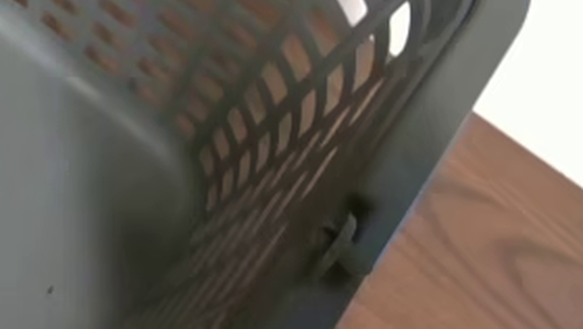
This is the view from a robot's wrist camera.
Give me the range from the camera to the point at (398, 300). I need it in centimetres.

About 49.8 cm

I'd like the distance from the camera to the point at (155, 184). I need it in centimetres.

About 44.9 cm

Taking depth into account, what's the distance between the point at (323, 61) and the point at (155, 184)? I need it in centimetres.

About 17.8 cm

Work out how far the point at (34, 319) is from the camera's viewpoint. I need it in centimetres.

About 38.4 cm

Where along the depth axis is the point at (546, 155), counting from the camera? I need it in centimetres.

About 60.8 cm

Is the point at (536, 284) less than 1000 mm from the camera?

Yes

